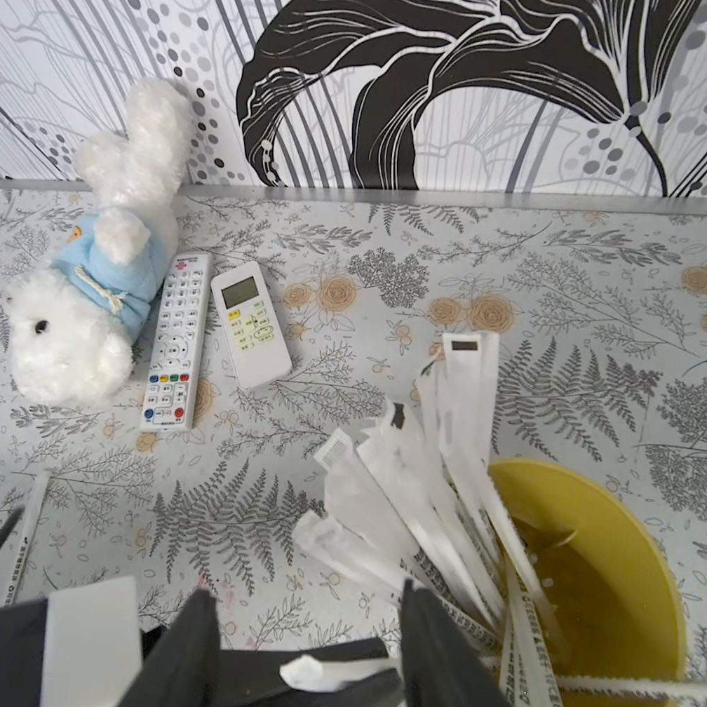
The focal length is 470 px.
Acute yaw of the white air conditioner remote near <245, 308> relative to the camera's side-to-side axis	69°
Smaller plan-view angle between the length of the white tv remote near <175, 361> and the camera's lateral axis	90°
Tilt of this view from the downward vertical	27°
